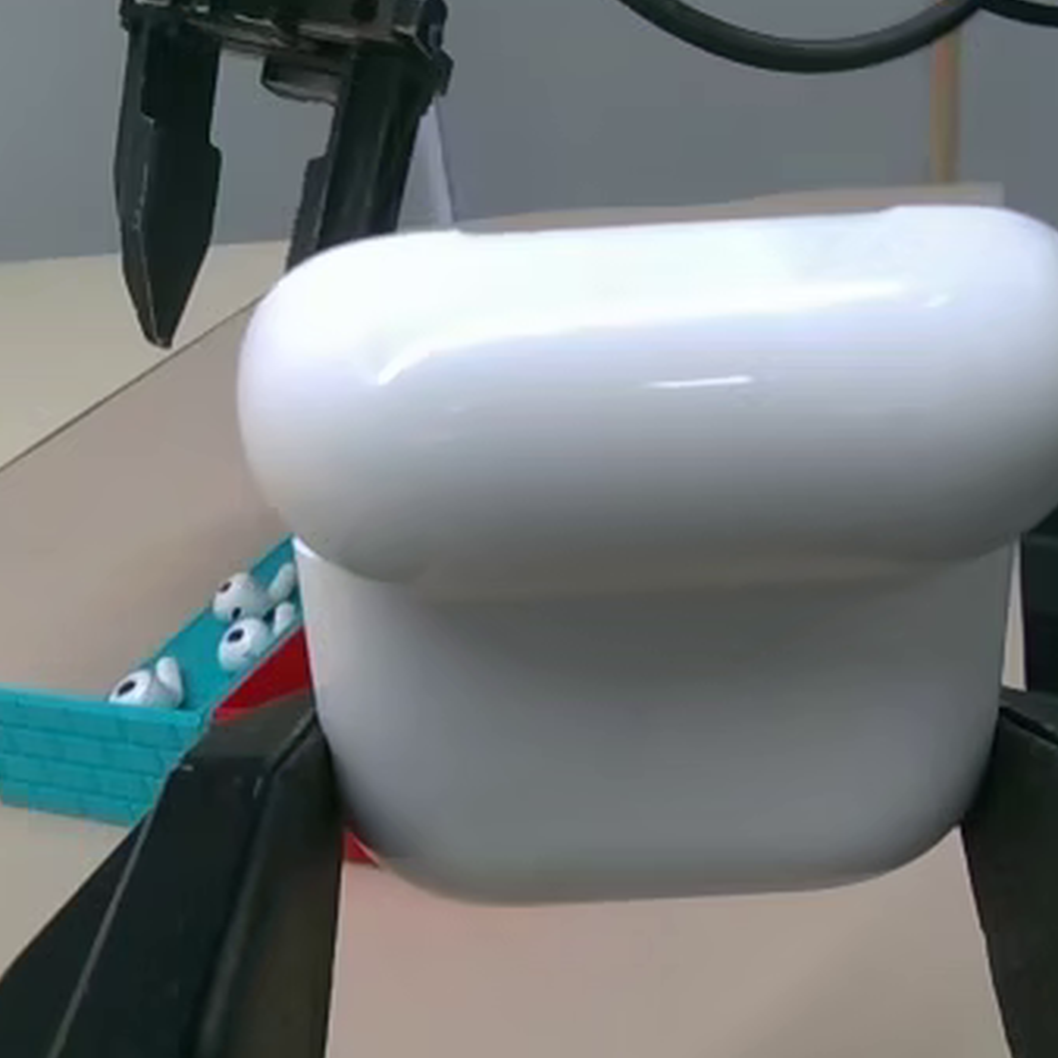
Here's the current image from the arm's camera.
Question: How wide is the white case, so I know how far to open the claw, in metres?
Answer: ~0.04 meters

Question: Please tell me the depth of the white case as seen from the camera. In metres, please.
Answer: ~0.07 meters

